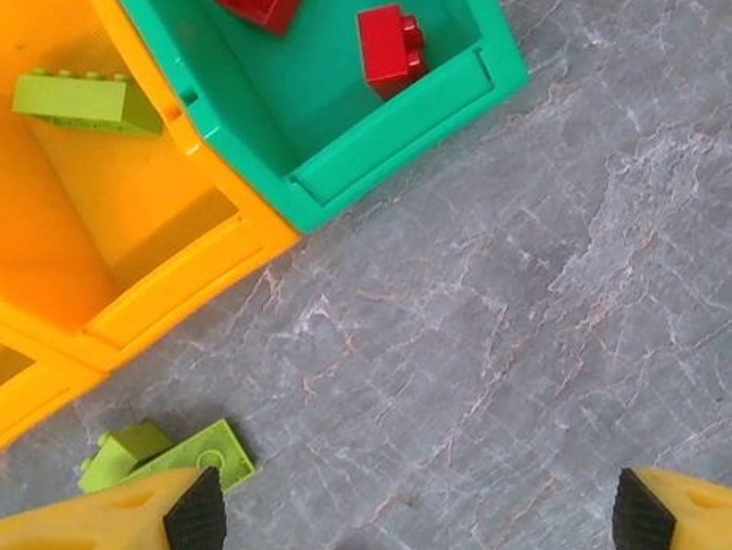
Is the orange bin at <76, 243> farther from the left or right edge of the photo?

right

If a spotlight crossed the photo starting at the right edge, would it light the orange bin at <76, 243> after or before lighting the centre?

after

